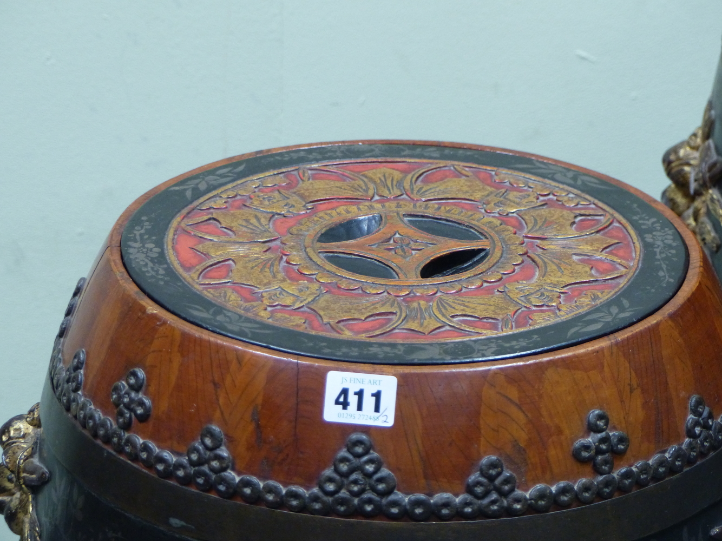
[request] How wide does the hand have to open to take the auction lot label located at (359, 399)?
[reply] 3.5 cm
[request] Which of these is closer to the viewer: the black lacquered band located at (490, 347) or the circular lid located at (403, 254)?
[reply] the black lacquered band
[request] Could you estimate how far the auction lot label located at (359, 399) is from the camera?
[reply] 75.6 cm
